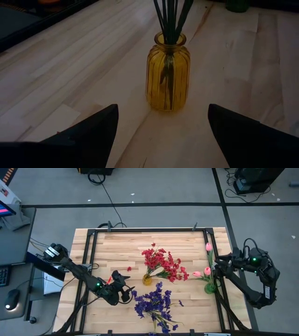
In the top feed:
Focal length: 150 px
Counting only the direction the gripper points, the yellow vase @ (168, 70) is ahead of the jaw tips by 89 millimeters.
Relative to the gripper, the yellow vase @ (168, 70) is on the right.
